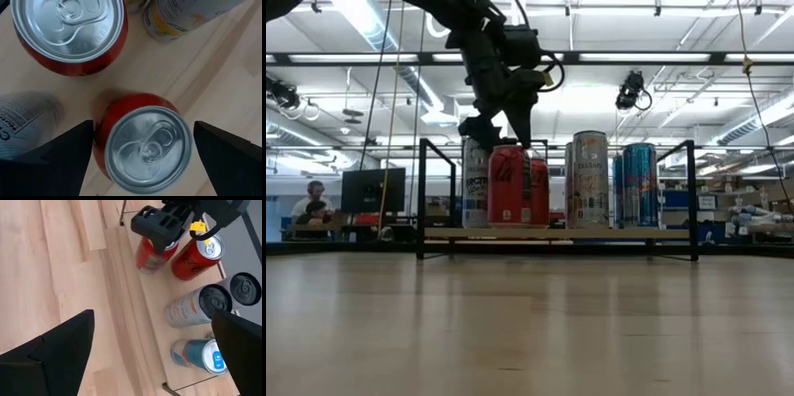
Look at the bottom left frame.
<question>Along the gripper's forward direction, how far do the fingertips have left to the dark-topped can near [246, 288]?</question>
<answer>210 mm</answer>
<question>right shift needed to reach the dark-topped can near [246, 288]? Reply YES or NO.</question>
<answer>YES</answer>
